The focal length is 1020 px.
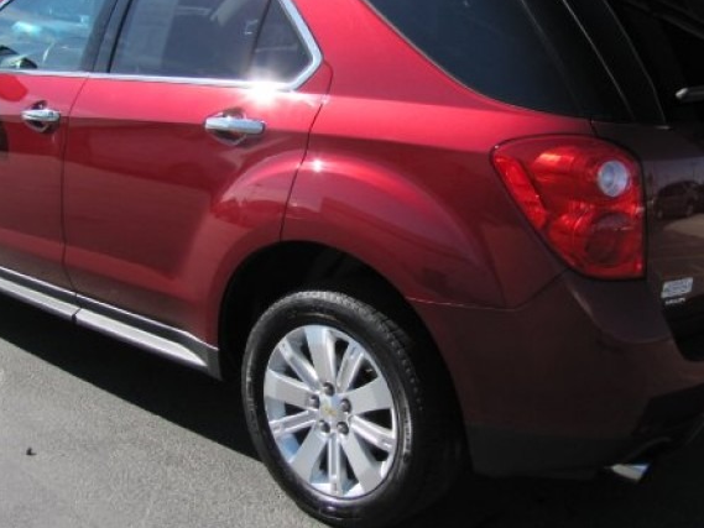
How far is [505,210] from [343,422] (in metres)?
0.88

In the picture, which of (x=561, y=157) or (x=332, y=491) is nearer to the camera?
(x=561, y=157)

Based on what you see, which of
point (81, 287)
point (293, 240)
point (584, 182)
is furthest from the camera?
point (81, 287)

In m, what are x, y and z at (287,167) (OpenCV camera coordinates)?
(-0.20, -0.30, 3.10)

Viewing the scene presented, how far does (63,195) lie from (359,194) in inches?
60.0

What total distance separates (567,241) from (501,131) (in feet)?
1.12

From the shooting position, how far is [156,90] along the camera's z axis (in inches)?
141

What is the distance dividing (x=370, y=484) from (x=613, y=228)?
107cm

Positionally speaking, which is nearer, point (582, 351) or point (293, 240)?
point (582, 351)

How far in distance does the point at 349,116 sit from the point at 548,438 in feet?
3.54

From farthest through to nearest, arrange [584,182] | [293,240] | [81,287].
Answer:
[81,287], [293,240], [584,182]

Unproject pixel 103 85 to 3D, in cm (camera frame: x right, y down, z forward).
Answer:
(-93, -67, 379)

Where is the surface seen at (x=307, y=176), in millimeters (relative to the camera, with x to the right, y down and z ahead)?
(-134, -264, 3044)

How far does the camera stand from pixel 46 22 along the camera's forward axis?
166 inches

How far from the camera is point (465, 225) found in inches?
108

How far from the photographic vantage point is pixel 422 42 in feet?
9.66

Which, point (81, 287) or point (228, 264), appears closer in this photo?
point (228, 264)

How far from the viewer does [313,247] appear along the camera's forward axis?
3197mm

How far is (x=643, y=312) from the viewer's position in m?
2.67

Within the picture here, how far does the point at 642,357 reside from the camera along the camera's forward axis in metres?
2.65

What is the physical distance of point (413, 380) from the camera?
290cm

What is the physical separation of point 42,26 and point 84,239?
1.01 meters

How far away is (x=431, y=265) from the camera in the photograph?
2783 mm
